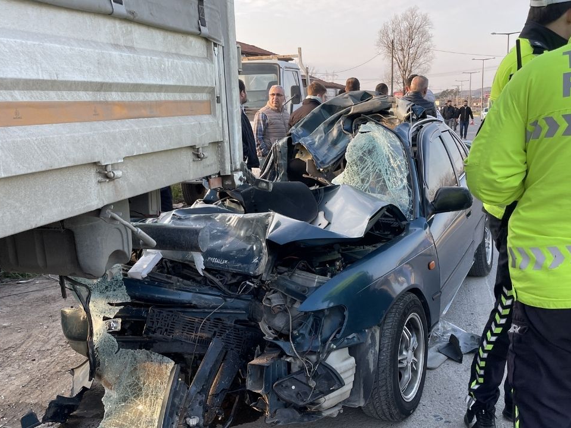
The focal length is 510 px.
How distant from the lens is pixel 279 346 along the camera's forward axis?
256cm

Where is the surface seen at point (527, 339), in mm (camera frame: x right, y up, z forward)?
(882, -459, 1845)

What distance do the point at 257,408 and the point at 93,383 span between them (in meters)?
1.47

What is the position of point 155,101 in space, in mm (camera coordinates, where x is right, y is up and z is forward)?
(-565, 488, 2233)

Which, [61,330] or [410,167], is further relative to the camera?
[61,330]

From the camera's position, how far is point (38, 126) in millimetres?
1634

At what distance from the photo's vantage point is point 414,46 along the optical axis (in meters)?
44.9

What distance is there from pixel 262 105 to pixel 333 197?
711 centimetres

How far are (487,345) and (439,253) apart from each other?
0.89 metres

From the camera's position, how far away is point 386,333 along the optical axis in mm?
2757

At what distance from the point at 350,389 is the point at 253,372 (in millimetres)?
522

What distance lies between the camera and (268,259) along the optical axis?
2.73 m

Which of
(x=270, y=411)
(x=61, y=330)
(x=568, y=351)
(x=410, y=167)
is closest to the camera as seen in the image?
(x=568, y=351)

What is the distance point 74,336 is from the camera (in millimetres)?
2990

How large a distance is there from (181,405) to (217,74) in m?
1.66

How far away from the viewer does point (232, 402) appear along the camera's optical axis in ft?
8.94

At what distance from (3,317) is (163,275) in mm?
2660

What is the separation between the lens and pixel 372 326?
2671 mm

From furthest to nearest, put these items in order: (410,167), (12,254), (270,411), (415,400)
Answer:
(410,167) > (415,400) > (270,411) > (12,254)

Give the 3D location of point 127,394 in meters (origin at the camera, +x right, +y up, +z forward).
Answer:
(-0.80, -0.91, 2.60)

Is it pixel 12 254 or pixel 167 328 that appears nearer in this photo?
pixel 12 254

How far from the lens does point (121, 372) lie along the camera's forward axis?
2.70 metres

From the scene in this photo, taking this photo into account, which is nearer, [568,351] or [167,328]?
[568,351]
